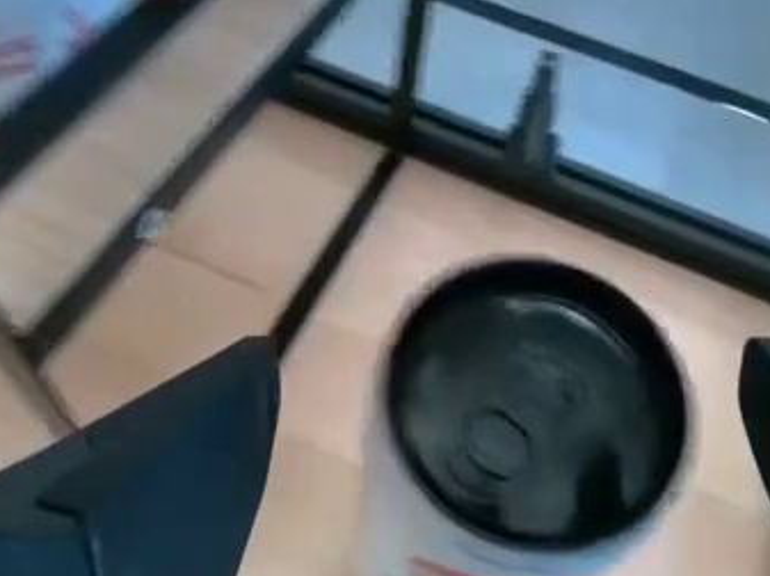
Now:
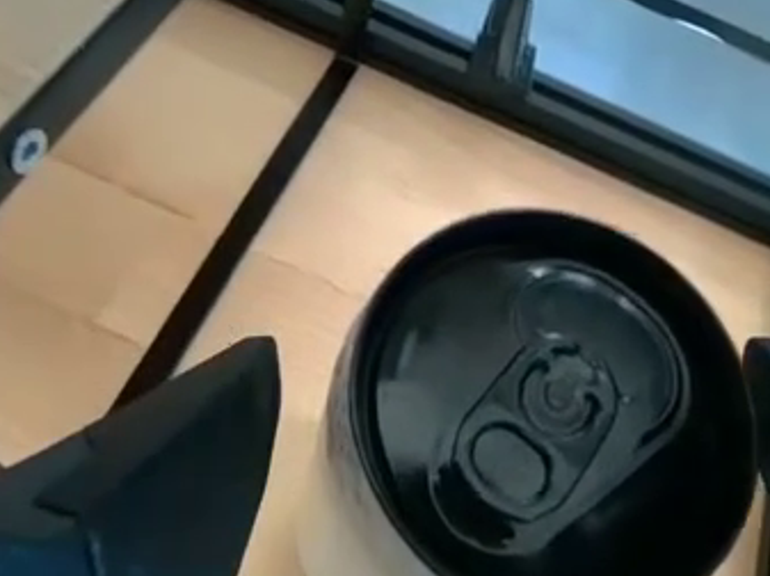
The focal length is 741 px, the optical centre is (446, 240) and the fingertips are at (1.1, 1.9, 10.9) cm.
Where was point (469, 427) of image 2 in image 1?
[469, 414]
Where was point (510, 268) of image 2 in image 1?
[505, 302]
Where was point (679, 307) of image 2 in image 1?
[635, 328]
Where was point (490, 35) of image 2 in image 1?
[519, 126]
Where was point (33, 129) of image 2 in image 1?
[153, 206]
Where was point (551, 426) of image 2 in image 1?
[531, 412]
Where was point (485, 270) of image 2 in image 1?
[486, 304]
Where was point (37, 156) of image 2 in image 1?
[154, 228]
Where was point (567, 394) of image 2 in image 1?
[545, 390]
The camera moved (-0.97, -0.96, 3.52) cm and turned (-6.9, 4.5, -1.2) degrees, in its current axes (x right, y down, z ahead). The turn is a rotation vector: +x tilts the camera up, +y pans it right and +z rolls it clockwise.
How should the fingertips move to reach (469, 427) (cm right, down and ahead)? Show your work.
Match in image 1: (469, 414)
Lens distortion: small
With the camera's turn undone = (469, 414) rotated by (6.9, -4.5, 1.2) degrees = (408, 322)
Shift in y = 322 − 427 = -105 px
Pixels from centre = 322 − 240 = 82 px
Depth = (focal length × move down − pixels from centre × move ahead) / shift = (741 × (-0.96) − 82 × 3.52) / (-105) = (-711.36 − 288.64) / (-105) = -1000 / (-105) = 9.5 cm
Right of the camera = (x − centre x) × depth / focal length = (469 − 446) × 9.5 / 741 = 0.3 cm
Down from the camera = (y − centre y) × depth / focal length = (427 − 240) × 9.5 / 741 = 2.4 cm
From the fingertips = (right, down, depth) − fingertips = (0.3, 2.4, 9.5) − (1.1, 1.9, 10.9) = (-0.8, 0.5, -1.4) cm
Between the fingers? yes
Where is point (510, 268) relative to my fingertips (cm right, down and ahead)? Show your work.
Match in image 1: (505, 302)
Lens distortion: small
With the camera's turn undone = (505, 302) rotated by (6.9, -4.5, 1.2) degrees = (446, 213)
Shift in x = 446 − 510 = -64 px
Pixels from centre = 446 − 446 = 0 px
Depth = (focal length × move right − pixels from centre × move ahead) / shift = (741 × (-0.97) − 0 × 3.52) / (-64) = (-718.77 − 0) / (-64) = -718.77 / (-64) = 11.2 cm
Right of the camera = (x − centre x) × depth / focal length = (510 − 446) × 11.2 / 741 = 1.0 cm
Down from the camera = (y − centre y) × depth / focal length = (268 − 240) × 11.2 / 741 = 0.4 cm
From the fingertips = (right, down, depth) − fingertips = (1.0, 0.4, 11.2) − (1.1, 1.9, 10.9) = (-0.1, -1.5, 0.3) cm
Between the fingers? maybe
